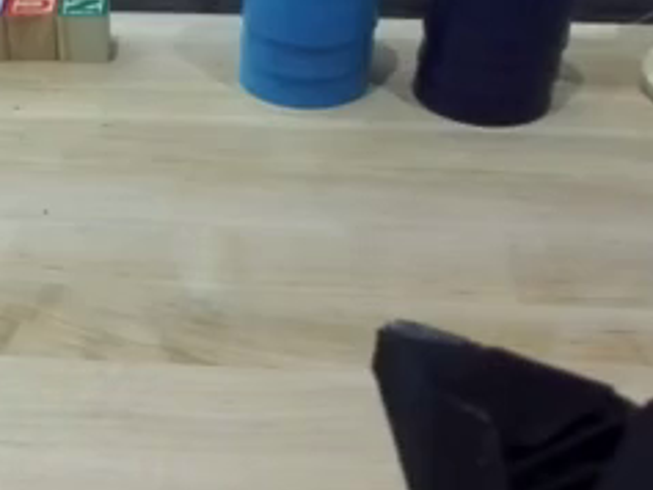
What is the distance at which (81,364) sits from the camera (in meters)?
0.39

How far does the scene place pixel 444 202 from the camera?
0.50 m

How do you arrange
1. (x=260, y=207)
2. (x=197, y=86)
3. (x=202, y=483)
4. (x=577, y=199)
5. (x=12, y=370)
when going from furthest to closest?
(x=197, y=86) > (x=577, y=199) > (x=260, y=207) > (x=12, y=370) > (x=202, y=483)

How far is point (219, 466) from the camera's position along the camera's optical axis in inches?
14.02

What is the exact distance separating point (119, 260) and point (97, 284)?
2.0cm

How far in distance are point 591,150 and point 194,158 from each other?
20.2cm

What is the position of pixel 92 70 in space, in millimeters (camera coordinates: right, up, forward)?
(-135, 102, 572)

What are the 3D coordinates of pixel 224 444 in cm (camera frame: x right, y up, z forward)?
(-3.7, -7.3, 36.4)

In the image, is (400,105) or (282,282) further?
(400,105)

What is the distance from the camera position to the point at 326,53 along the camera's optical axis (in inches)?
21.29

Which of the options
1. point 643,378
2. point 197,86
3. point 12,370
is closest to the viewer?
point 12,370

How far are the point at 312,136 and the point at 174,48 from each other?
121 mm

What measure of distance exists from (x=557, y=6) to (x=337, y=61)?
0.359 feet

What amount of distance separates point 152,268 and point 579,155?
23.4 centimetres

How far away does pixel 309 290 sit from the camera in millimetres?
437

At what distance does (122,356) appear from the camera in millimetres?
394

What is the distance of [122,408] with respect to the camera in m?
0.37

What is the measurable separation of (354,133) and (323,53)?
45mm

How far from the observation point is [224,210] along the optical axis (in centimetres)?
47.7

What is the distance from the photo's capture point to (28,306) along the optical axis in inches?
16.12

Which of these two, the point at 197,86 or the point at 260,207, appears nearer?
the point at 260,207

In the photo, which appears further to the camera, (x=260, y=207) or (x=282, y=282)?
(x=260, y=207)

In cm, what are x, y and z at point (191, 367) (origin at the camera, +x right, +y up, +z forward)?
(-5.3, -4.8, 39.3)
